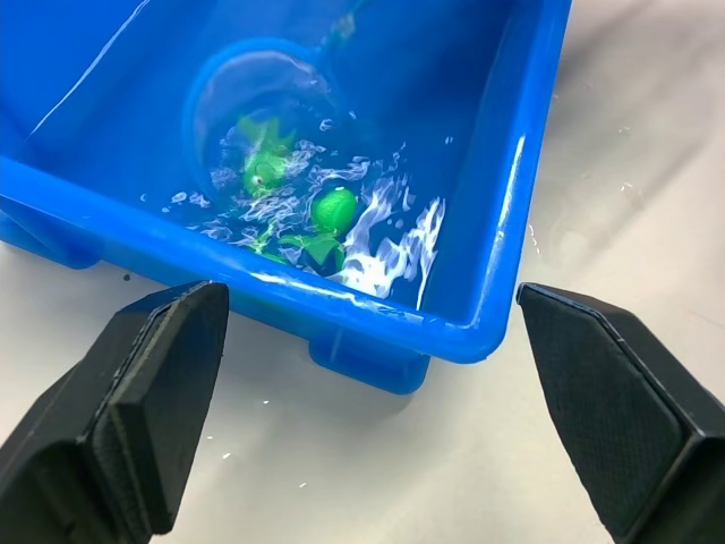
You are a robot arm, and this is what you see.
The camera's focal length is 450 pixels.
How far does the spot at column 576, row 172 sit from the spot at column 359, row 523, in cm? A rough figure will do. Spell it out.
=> Twenty-one centimetres
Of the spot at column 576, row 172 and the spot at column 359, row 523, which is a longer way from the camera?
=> The spot at column 576, row 172
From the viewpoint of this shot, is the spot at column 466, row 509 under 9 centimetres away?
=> No
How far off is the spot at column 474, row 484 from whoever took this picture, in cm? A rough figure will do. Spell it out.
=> Seventeen centimetres
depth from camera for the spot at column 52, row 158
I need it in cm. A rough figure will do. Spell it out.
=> Eighteen centimetres
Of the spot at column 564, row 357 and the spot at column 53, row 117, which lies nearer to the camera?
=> The spot at column 564, row 357
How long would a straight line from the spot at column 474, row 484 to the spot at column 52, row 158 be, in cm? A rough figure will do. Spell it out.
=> Twenty-two centimetres
